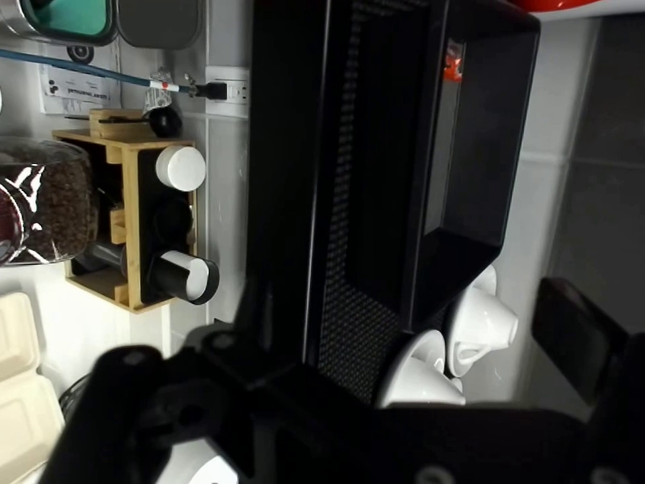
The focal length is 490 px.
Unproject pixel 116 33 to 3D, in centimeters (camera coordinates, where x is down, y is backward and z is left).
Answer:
(-25.9, -60.8, 25.6)

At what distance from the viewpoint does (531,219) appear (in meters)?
0.519

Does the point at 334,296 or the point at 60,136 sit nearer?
the point at 334,296

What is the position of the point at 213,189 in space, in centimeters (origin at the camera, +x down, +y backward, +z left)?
(-8.4, -79.2, 17.7)

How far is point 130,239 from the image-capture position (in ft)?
2.361

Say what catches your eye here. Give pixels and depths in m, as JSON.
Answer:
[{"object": "tiled wall", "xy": [629, 222], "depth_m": 0.470}, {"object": "black tray", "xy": [488, 134], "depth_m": 0.381}, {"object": "black shelf", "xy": [351, 329], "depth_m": 0.325}]

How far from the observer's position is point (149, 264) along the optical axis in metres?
0.746

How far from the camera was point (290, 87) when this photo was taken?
0.249m

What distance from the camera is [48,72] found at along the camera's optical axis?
73.9cm

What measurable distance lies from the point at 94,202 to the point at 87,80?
237mm

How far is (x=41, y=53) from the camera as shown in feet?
2.370

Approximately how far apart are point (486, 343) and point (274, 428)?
0.450 metres

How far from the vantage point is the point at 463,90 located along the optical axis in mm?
383

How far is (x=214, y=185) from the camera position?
79.0 centimetres

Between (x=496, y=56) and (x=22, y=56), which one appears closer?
(x=496, y=56)

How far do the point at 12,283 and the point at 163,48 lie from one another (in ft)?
1.514

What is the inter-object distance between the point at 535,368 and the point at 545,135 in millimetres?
263
